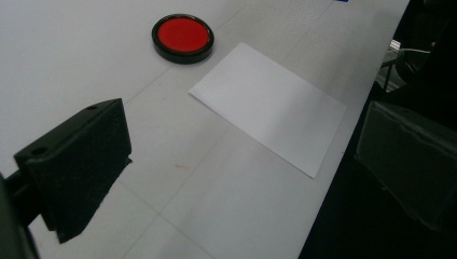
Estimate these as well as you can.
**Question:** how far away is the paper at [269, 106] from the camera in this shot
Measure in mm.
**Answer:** 250 mm

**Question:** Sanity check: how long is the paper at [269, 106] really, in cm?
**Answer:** 15 cm

